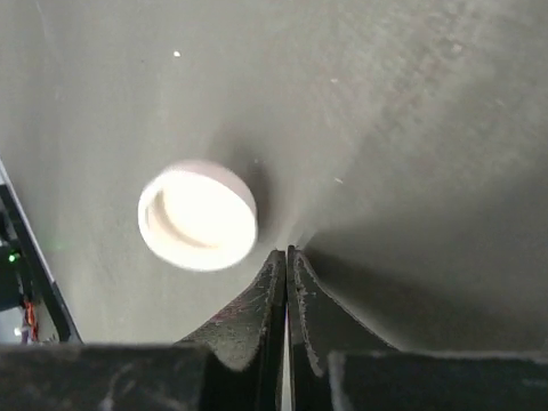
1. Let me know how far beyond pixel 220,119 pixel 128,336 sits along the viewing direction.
0.12 meters
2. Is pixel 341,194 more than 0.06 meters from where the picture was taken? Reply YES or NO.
YES
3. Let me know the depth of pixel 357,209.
0.13 meters
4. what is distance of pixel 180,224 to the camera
0.17 meters
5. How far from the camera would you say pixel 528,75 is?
0.09 meters
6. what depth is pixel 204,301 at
0.21 meters
